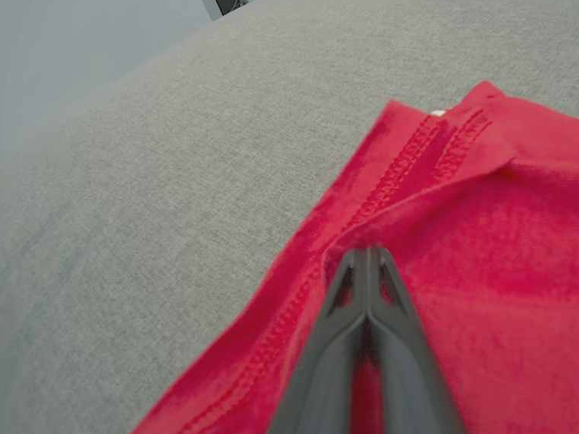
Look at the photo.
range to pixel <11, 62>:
71 cm
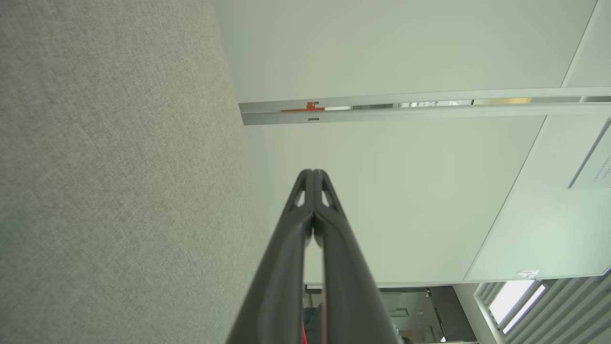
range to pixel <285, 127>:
78 cm
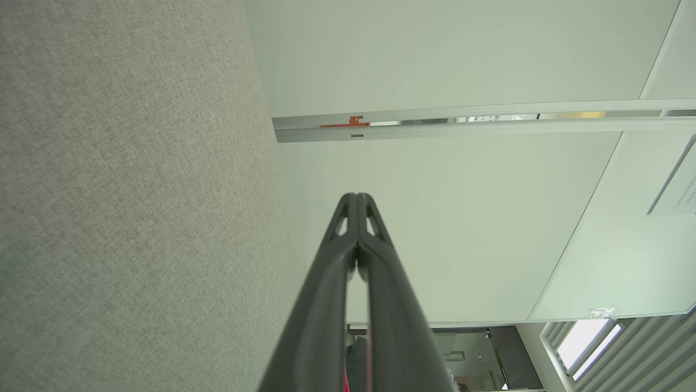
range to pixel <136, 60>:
17 cm
